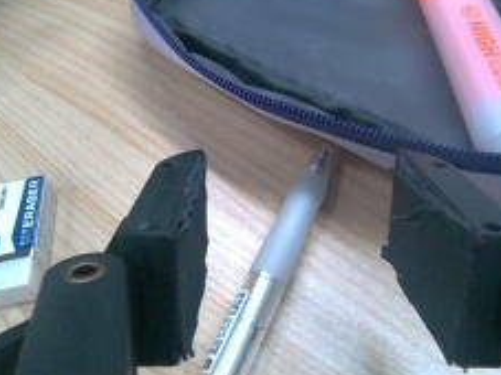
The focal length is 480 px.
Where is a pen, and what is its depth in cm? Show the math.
Pixel: (270, 281)
Opposite edges: (245, 283), (281, 298)
Size in the image = sqrt((281 - 245)^2 + (298 - 283)^2) = 39 px
Real size ≈ 1.1 cm
Distance from the camera = focal length * real size / size in the image = 480 * 1.1 / 39 = 13.5 cm
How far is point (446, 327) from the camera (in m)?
0.076
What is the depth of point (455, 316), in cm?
7.3
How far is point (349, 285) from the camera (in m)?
0.142
